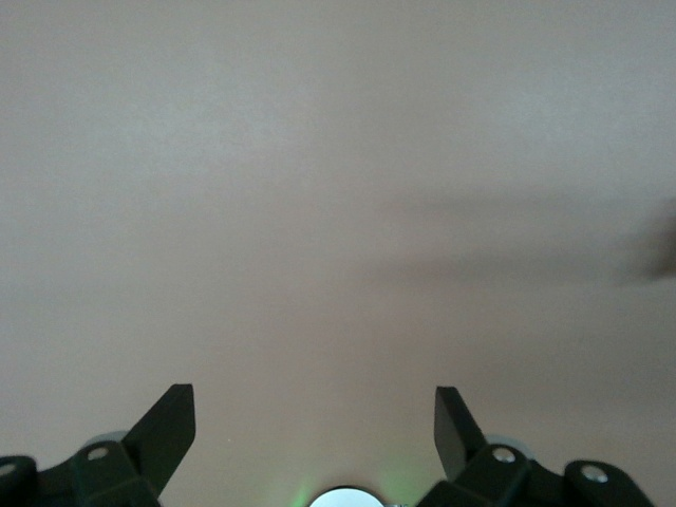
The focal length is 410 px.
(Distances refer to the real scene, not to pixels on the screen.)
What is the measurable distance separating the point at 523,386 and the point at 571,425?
0.113 metres

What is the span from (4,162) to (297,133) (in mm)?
426

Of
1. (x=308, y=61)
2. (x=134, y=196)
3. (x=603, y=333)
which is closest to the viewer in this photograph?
(x=308, y=61)

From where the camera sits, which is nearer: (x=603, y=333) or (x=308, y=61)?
(x=308, y=61)

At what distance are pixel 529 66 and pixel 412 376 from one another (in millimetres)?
483

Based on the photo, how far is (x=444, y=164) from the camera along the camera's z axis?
0.581 metres

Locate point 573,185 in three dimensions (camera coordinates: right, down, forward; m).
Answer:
(0.335, -0.105, 0.587)

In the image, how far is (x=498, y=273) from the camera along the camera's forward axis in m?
0.616

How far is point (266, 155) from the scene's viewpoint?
57.8cm

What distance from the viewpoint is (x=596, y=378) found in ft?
2.138

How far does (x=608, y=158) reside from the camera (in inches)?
22.78

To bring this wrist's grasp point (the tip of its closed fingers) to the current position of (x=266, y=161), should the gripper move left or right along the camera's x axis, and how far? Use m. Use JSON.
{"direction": "left", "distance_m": 0.095}

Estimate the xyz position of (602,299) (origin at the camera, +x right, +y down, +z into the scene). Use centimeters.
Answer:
(40.2, 6.4, 62.5)

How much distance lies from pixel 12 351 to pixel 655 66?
104.4 cm

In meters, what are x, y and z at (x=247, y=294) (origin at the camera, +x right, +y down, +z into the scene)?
(-0.143, 0.055, 0.625)

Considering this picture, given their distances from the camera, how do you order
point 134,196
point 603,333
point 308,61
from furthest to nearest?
1. point 603,333
2. point 134,196
3. point 308,61

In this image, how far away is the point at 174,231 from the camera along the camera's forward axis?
1.986 feet

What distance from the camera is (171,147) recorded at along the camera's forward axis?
1.895ft

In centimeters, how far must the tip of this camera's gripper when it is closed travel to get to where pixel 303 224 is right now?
45.1

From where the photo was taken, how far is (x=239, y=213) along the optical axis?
598 millimetres

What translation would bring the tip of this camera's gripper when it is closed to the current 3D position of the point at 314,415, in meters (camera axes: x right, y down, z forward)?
(-0.034, 0.196, 0.506)

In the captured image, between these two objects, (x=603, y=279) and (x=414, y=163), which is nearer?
(x=414, y=163)

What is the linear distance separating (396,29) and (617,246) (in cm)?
45.0

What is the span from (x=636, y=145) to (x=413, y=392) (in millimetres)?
490

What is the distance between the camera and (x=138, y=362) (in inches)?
25.70

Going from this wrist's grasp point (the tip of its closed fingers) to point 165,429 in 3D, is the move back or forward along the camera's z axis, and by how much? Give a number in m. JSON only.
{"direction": "back", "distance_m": 0.037}

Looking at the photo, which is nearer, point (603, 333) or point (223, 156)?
point (223, 156)
